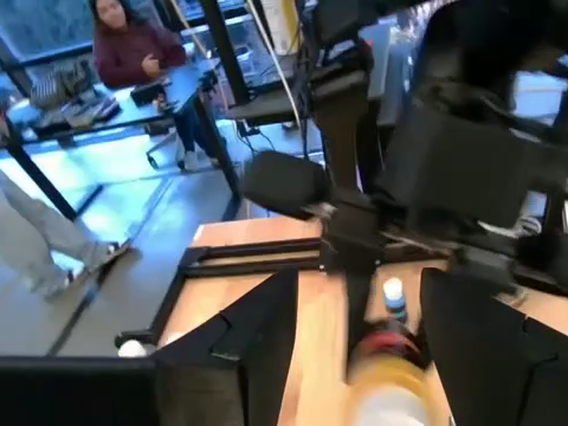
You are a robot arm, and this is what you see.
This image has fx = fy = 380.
<question>From this vantage point, how far off is point (563, 366)? Reply in plain English.</question>
<answer>Looking through the camera, point (563, 366) is about 0.05 meters away.</answer>
<question>Please tell me the depth of point (462, 42) as seen from the camera. Reply in plain English.</question>
<answer>From the viewpoint of this photo, point (462, 42) is 0.17 meters away.</answer>
<question>What's the straight distance from point (462, 42) over to point (27, 303)? Reply in plain English.</question>
<answer>The straight-line distance between point (462, 42) and point (27, 303) is 2.77 meters.</answer>
<question>What's the distance to point (198, 53) from the camera position? Reply in plain English.</question>
<answer>The distance from the camera to point (198, 53) is 2.59 meters.</answer>
<question>I want to know how far point (27, 303) is from the camera. Reply in plain English.</question>
<answer>Point (27, 303) lies at roughly 2.37 meters from the camera.</answer>
<question>Would point (76, 290) be farther from the viewpoint than point (174, 28)? Reply YES or NO.</question>
<answer>NO</answer>
<question>Point (333, 393): more than 1.2 meters from the lens or not? Reply YES or NO.</question>
<answer>NO</answer>
<question>What is the distance between point (333, 393) and point (198, 53), measured point to point? Reply in plain English.</question>
<answer>In the real scene, point (333, 393) and point (198, 53) are separated by 2.50 meters, point to point.</answer>
